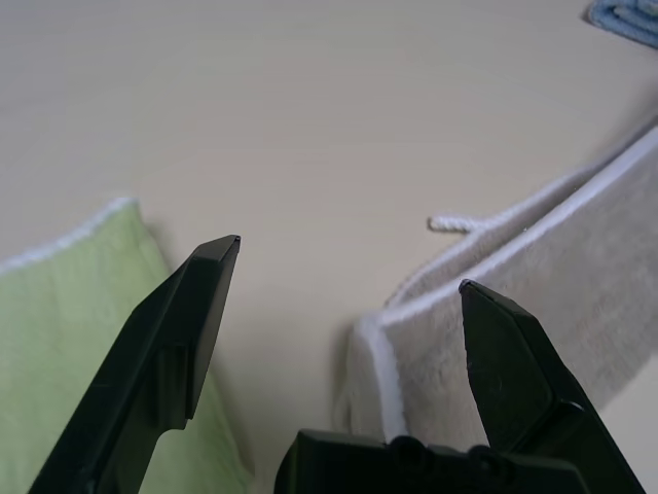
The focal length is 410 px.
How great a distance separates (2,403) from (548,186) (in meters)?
0.33

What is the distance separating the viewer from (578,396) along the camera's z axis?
0.263 feet

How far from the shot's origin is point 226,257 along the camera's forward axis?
0.10 meters

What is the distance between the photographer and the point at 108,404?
0.06 metres

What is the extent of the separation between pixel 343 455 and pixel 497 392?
0.185ft

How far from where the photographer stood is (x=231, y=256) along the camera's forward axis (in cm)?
10.9

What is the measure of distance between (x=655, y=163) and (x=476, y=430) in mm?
212

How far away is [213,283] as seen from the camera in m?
0.09

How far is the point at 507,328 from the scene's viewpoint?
100 mm

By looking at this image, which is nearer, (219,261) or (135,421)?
(135,421)

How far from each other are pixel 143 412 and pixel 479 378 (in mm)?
83

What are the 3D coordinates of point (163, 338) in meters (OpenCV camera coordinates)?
(-0.032, 0.017, 0.077)

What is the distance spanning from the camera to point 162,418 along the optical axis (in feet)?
0.27

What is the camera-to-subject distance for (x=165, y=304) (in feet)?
0.28

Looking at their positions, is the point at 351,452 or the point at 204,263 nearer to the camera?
the point at 351,452

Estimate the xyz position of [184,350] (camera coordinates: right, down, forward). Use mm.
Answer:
(-28, 19, 77)
